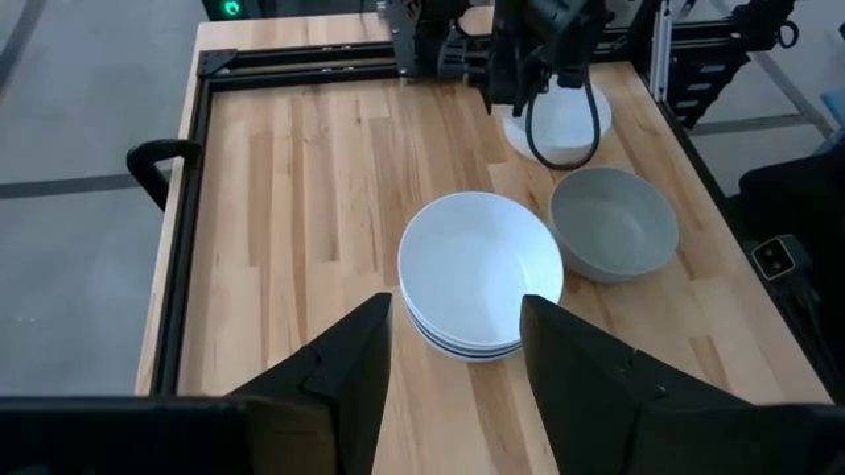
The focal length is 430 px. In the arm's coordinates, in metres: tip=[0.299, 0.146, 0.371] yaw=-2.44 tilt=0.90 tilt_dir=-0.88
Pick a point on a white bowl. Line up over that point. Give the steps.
White bowl: pixel (479, 255)
Going straight down, the gripper lands at: (431, 454)
Offset right in the picture: about 0.046 m
Offset up in the picture: about 0.166 m
Picture right, in the arm's axes = (cos(yaw), sin(yaw)) = (cos(-2.44), sin(-2.44)) = (-0.764, -0.645)
Picture up, in the arm's axes = (-sin(yaw), cos(yaw)) = (0.645, -0.764)
Move = offset right * picture right + offset up * picture up = 0.046 * (-0.764, -0.645) + 0.166 * (0.645, -0.764) = (0.072, -0.156) m
Goal = tip + move = (0.299, 0.146) + (0.072, -0.156) = (0.371, -0.010) m
Distance to move = sqrt(0.072^2 + (-0.156)^2) = 0.172 m
Already lined up (within 0.02 m)? 0.172 >= 0.02, so no
